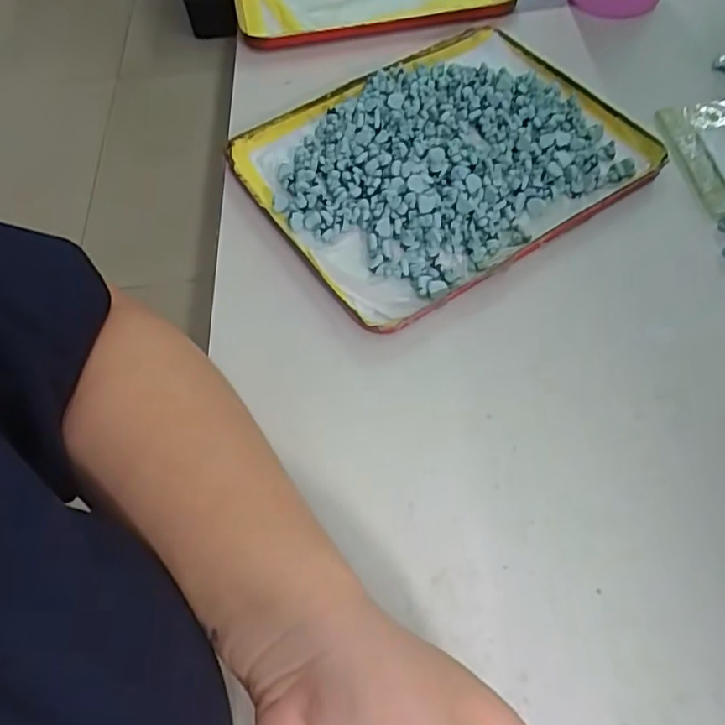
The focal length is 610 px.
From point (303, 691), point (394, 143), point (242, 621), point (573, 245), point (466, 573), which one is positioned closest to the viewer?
point (303, 691)

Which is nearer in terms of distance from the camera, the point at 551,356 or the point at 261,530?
the point at 261,530

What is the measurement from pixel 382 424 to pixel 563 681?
5.73 inches

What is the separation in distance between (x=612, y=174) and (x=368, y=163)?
0.543 ft

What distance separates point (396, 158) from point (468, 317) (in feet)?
0.42

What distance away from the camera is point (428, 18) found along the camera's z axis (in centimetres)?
52.8

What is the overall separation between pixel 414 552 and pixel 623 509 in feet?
0.35

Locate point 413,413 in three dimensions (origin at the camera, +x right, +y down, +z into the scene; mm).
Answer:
(28, 28, 333)

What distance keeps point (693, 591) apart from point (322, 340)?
0.748ft

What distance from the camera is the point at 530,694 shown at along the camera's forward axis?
263 mm

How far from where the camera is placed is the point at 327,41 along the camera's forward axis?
1.696 ft

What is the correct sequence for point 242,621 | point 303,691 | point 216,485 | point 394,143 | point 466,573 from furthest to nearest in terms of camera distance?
1. point 394,143
2. point 466,573
3. point 216,485
4. point 242,621
5. point 303,691

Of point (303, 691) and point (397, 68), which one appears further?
point (397, 68)

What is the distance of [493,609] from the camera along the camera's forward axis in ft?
0.93

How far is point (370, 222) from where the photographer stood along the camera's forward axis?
1.287ft

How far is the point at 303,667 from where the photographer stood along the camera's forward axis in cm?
20.0

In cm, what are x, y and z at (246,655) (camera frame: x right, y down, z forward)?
(-4.1, 10.2, 21.4)

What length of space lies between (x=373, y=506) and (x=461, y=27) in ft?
1.38

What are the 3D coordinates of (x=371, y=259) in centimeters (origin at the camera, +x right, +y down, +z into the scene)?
(0.5, -6.3, 37.9)

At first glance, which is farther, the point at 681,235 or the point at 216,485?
the point at 681,235

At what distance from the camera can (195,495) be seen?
0.827 feet

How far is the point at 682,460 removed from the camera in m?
0.32

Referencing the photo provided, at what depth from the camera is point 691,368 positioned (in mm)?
346
